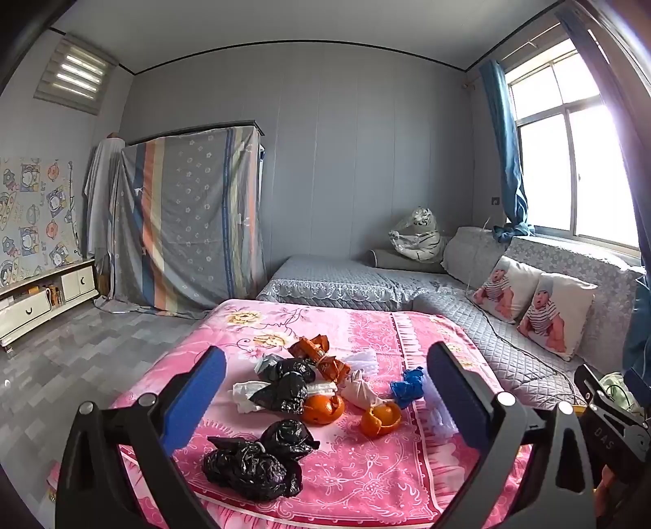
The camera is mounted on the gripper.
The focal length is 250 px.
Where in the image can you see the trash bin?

Not in view.

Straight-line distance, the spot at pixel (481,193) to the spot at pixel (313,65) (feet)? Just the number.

7.6

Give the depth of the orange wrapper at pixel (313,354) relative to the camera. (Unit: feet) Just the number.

1.4

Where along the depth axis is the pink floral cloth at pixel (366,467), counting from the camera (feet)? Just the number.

0.8

